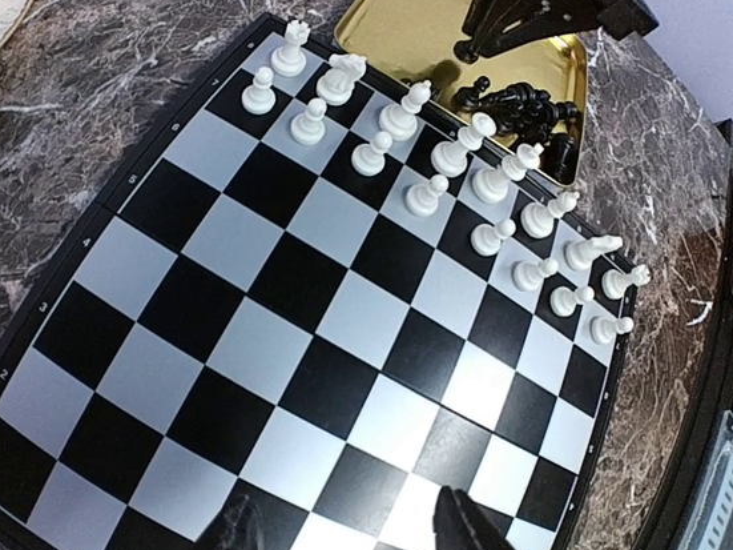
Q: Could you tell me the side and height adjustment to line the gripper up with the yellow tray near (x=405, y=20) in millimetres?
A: 41 millimetres right; 130 millimetres up.
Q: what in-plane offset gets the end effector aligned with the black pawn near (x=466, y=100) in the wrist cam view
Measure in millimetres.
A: 75 millimetres right; 77 millimetres up.
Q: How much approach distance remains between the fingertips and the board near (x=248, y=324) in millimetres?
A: 90 millimetres.
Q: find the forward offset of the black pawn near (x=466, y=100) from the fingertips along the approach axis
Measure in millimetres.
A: 218 millimetres.
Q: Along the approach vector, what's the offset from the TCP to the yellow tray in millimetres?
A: 255 millimetres.
